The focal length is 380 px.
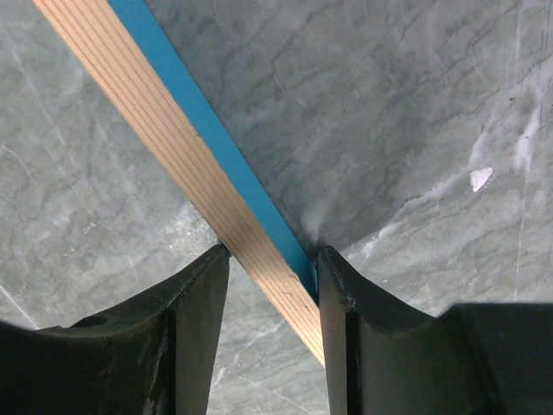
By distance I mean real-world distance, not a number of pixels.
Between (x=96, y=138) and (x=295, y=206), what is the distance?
0.237 ft

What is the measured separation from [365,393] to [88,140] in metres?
0.114

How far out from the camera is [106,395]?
0.056 metres

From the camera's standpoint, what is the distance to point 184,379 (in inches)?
3.40

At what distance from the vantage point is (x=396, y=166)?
12.8cm

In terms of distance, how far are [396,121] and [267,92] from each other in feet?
0.138

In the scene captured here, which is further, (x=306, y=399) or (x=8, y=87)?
(x=306, y=399)

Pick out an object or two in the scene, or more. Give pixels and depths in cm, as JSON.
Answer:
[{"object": "rail", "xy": [165, 121], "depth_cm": 11.0}]

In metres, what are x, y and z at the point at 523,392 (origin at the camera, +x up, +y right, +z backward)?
(-0.014, 0.019, -0.029)

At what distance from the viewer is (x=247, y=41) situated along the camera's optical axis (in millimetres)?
107

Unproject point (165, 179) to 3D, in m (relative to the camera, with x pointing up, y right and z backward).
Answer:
(0.010, -0.039, -0.134)

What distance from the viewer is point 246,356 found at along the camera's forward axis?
0.194 meters

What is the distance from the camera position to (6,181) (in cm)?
13.7

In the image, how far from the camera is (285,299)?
152 mm

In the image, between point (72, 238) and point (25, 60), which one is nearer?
point (25, 60)

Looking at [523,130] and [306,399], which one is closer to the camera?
[523,130]

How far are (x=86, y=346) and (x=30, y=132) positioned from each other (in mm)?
107

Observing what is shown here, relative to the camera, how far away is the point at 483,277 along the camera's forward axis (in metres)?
0.157
